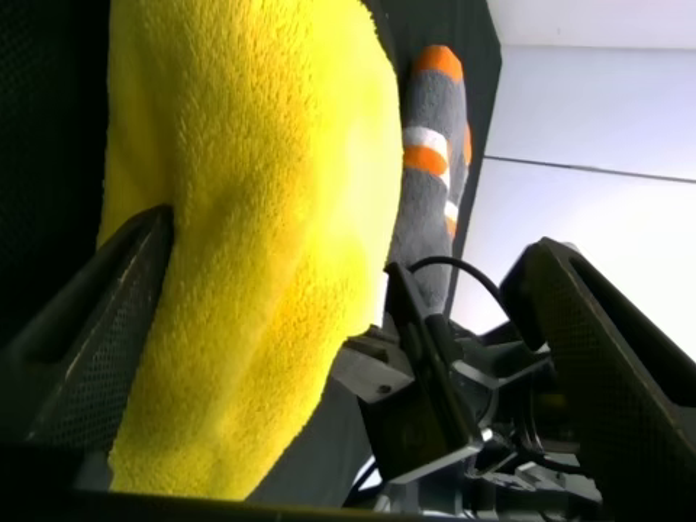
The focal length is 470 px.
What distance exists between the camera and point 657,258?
86.6 centimetres

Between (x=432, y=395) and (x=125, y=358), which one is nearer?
(x=125, y=358)

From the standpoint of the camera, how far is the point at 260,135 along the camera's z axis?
106 millimetres

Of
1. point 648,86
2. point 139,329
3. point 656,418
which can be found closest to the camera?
point 656,418

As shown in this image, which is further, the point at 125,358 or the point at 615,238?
the point at 615,238

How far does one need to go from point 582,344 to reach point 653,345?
1.3cm

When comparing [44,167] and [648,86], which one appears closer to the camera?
[44,167]

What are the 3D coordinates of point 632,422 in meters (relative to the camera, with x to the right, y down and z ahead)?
(0.047, 0.027, 0.082)

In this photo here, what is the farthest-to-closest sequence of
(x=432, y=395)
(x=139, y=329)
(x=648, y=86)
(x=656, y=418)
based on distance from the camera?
(x=648, y=86), (x=432, y=395), (x=139, y=329), (x=656, y=418)

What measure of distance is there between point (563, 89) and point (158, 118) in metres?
0.916

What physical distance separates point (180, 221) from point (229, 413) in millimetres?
51

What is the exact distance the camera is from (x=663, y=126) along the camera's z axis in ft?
2.732

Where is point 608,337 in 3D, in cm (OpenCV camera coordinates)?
(4.7, 1.4, 8.9)

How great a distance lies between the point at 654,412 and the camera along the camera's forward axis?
77 millimetres

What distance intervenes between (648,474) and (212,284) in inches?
3.49

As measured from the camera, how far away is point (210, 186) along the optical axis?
10.6 centimetres

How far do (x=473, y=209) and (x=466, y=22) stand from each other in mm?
451

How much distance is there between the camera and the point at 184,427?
111 mm

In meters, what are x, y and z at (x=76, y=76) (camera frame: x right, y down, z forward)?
(-0.071, -0.049, 0.116)

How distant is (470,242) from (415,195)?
24.64 inches

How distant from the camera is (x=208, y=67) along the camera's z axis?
101mm

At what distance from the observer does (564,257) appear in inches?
4.36

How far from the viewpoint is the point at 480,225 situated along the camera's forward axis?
94.2cm
